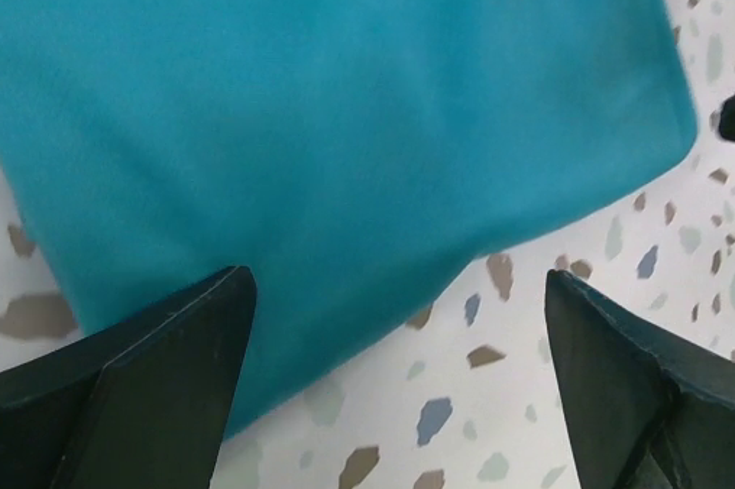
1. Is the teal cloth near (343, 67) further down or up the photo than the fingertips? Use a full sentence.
The teal cloth near (343, 67) is further up in the photo.
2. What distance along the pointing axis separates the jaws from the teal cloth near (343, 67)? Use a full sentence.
Along where the gripper points, the separation between its tips and the teal cloth is 2.3 in.
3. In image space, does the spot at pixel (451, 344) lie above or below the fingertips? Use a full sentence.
The spot at pixel (451, 344) appears below the fingertips in the shot.
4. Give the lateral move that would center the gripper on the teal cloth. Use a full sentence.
Centering the tool tip on the teal cloth calls for a sideways translation of 0.7 in to the left.
